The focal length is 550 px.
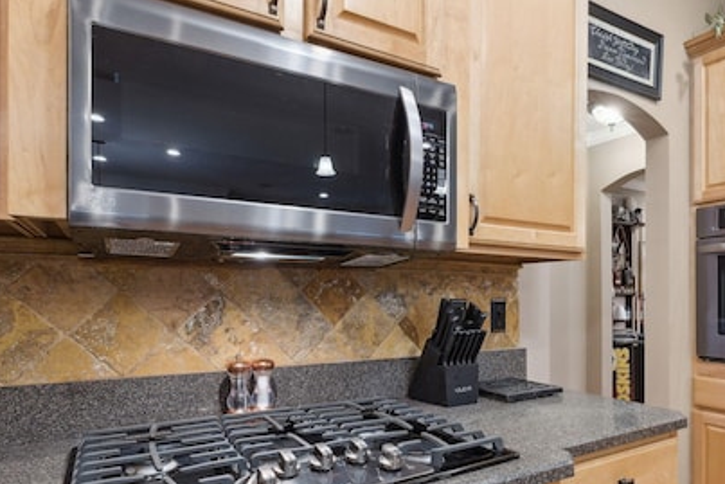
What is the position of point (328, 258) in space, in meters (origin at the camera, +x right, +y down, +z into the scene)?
(-0.08, 0.05, 1.43)

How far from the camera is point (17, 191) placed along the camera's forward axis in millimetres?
981

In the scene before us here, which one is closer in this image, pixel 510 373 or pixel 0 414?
pixel 0 414

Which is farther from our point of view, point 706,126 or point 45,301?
point 706,126

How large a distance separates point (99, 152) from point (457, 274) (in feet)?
3.71

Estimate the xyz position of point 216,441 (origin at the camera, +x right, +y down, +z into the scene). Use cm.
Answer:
(-29, 40, 110)

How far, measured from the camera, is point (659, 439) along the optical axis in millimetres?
1262

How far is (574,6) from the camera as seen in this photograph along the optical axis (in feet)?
5.40

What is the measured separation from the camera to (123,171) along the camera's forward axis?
103cm

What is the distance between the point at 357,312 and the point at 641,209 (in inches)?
222

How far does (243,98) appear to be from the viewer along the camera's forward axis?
1.14m

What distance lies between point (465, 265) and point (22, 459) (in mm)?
1259

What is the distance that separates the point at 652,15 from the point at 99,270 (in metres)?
2.44

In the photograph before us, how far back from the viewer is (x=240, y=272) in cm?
147

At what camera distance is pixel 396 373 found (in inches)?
64.0

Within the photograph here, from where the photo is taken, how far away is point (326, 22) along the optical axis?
1233 millimetres

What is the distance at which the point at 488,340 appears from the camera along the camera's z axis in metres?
1.83

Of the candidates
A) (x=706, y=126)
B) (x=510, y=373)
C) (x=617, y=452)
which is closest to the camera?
(x=617, y=452)

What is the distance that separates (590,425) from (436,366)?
46 cm

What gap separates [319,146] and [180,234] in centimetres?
34

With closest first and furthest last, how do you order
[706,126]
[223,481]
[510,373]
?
[223,481] → [510,373] → [706,126]

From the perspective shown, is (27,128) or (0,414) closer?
(27,128)

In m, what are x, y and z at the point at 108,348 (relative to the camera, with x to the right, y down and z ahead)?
(-0.58, 0.25, 1.31)
